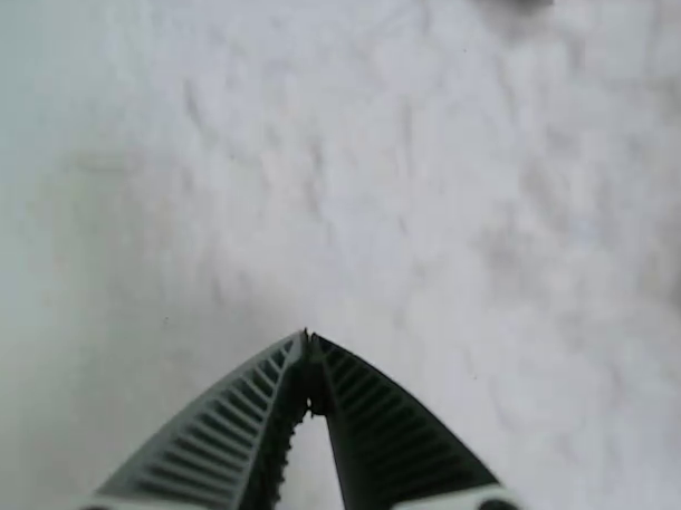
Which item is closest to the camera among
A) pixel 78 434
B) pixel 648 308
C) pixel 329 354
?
pixel 329 354

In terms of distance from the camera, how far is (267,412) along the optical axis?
96mm

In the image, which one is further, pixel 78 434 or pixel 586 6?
pixel 78 434

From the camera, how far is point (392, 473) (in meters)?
0.084

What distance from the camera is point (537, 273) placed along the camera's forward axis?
0.472 feet

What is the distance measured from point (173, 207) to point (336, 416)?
9.7cm

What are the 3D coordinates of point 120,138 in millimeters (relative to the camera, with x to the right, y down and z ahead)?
(-74, -39, 169)

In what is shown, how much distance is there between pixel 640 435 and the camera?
13.7cm

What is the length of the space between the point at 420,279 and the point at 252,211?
56 millimetres

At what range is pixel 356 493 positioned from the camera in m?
0.084

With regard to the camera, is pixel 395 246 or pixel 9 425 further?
pixel 9 425

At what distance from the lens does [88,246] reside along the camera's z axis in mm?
169

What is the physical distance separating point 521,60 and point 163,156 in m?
0.114

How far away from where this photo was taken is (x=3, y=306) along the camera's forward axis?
0.570 ft

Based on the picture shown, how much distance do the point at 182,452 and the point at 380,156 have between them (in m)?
0.100

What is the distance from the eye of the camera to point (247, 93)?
16.2 cm

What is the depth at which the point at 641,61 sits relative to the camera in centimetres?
14.2

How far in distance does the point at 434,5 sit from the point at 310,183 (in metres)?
0.065

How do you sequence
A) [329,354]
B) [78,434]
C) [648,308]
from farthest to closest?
[78,434] → [648,308] → [329,354]

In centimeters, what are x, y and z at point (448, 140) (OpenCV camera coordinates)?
(3.2, -3.4, 15.0)

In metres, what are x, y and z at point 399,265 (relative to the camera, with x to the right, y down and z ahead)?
(0.017, 0.003, 0.151)

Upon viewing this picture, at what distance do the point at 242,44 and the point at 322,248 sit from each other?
71mm
